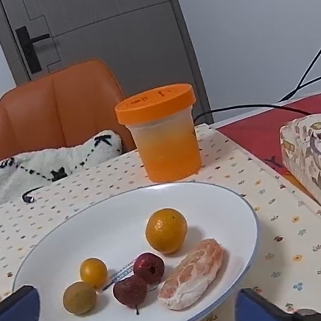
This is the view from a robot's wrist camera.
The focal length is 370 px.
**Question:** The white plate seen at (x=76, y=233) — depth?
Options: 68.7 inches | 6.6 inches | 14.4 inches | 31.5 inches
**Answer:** 14.4 inches

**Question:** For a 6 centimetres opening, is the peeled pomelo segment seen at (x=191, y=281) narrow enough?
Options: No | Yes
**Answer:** Yes

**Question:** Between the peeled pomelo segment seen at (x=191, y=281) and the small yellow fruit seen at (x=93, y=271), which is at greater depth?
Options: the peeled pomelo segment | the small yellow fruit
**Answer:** the small yellow fruit

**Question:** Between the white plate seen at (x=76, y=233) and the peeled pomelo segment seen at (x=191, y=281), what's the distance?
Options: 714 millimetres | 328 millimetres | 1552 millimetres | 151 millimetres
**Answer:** 151 millimetres

